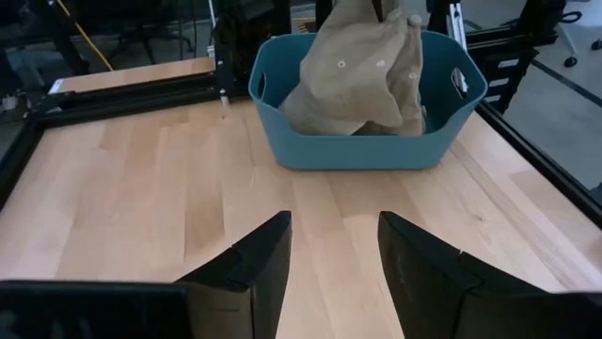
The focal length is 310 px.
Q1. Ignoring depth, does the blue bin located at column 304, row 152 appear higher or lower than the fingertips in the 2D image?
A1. higher

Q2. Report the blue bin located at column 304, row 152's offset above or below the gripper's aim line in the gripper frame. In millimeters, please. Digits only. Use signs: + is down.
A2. 52

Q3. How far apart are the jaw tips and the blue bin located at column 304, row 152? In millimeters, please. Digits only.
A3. 281

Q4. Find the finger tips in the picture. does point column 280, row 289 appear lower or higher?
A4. lower

